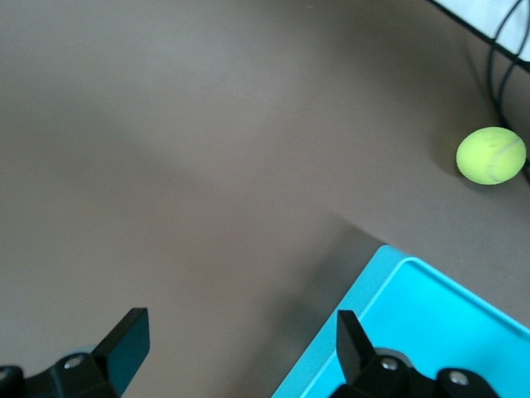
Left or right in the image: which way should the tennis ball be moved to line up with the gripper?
left
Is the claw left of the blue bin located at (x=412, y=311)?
yes
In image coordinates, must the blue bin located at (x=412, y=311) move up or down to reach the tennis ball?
up
